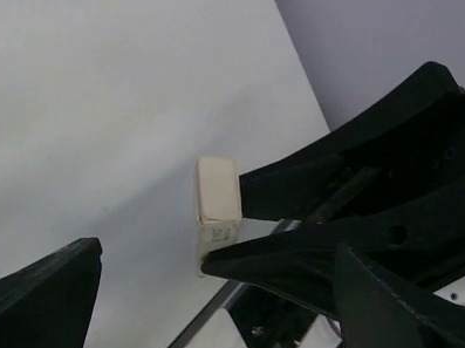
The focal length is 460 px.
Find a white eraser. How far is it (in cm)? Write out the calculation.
Position in the image: (217, 174)
Endpoints: (216, 157), (219, 247)
Apparent span = sqrt((219 - 216)^2 + (247 - 157)^2) = 90 px
Real span: about 3.8 cm
Depth = focal length * real span / apparent span = 460 * 3.8 / 90 = 19.4 cm
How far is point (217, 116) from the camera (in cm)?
51.6
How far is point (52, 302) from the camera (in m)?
0.111
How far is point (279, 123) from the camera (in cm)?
60.2
